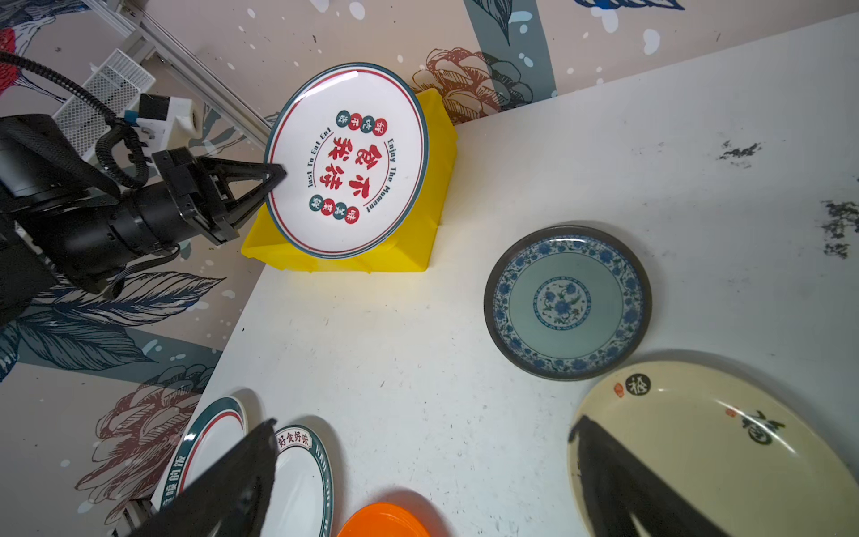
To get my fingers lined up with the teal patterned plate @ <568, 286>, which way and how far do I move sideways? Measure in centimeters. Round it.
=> right by 15 cm
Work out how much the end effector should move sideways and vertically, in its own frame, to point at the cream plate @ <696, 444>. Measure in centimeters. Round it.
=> right by 20 cm; down by 12 cm
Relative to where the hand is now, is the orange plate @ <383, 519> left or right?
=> left
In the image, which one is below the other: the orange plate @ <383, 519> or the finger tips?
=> the orange plate @ <383, 519>
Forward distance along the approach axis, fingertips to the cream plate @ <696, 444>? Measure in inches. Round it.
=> 3 in
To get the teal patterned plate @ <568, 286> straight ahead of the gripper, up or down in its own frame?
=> down
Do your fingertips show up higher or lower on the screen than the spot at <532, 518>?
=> higher
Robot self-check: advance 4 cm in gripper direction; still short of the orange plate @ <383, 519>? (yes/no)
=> yes
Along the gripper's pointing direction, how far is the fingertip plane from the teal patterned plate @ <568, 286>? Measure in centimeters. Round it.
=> 20 cm
